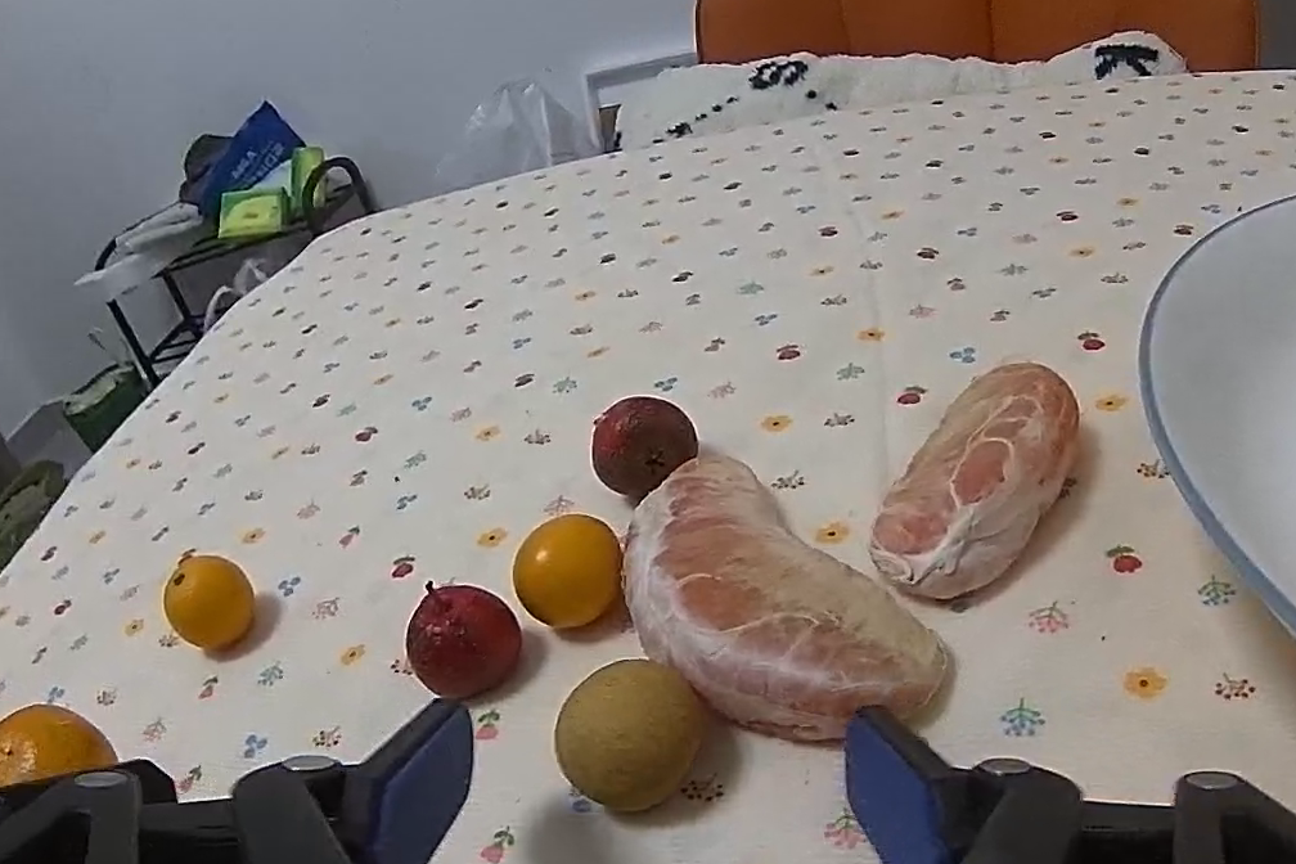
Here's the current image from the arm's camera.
Q1. If the robot clears objects from right to left in the image, which does it pick first, the peeled pomelo segment or the small yellow-orange fruit located at x=566, y=568?
(1) the peeled pomelo segment (2) the small yellow-orange fruit
A1. (1)

Q2. With the camera looking straight north, which compass direction, west or east, leads from the small yellow-orange fruit located at x=566, y=568 toward the peeled pomelo segment?
(1) west (2) east
A2. (2)

Q3. Sliding a ruler held flat across the picture from its top edge downward, which of the peeled pomelo segment or the round yellow-brown fruit located at x=629, y=736 does the ruler reach first?
(1) the round yellow-brown fruit (2) the peeled pomelo segment
A3. (2)

